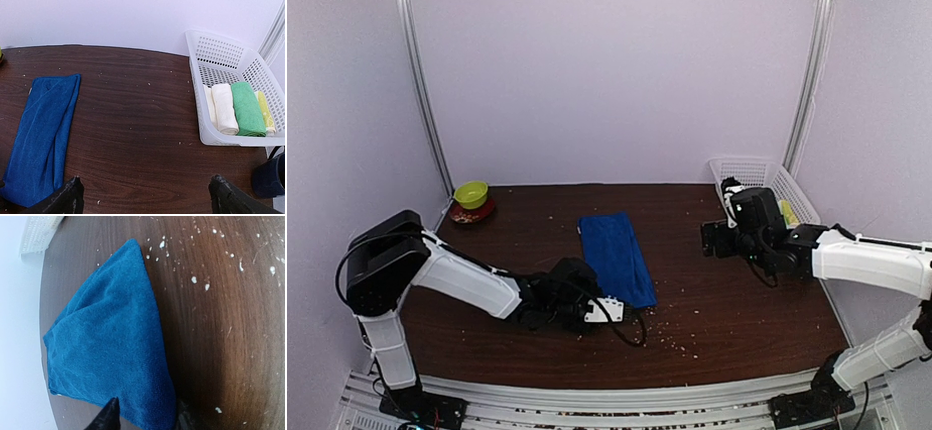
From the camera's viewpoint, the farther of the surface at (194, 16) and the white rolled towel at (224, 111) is the surface at (194, 16).
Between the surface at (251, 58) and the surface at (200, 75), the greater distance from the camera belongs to the surface at (251, 58).
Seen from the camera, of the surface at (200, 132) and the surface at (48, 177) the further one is the surface at (200, 132).
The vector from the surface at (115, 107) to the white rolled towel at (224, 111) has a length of 243 mm.
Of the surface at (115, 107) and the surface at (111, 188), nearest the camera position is the surface at (111, 188).
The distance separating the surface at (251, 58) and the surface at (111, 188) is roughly 547 mm.
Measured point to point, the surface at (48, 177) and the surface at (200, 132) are 320 mm apart.
